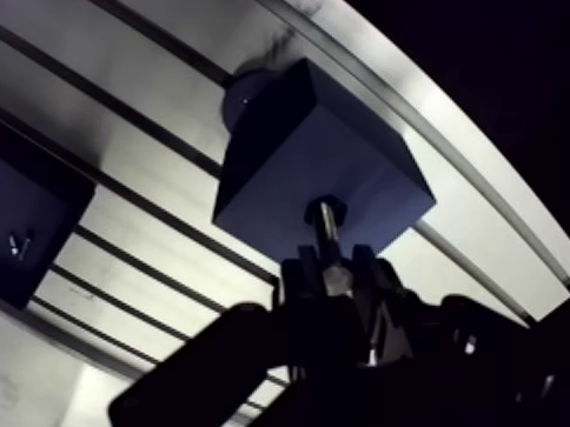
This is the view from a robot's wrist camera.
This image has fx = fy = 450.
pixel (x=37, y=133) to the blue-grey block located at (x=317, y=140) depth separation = 71 mm
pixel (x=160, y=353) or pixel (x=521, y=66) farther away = pixel (x=521, y=66)
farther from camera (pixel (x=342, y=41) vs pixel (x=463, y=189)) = pixel (x=463, y=189)
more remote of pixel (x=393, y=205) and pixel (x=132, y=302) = pixel (x=132, y=302)
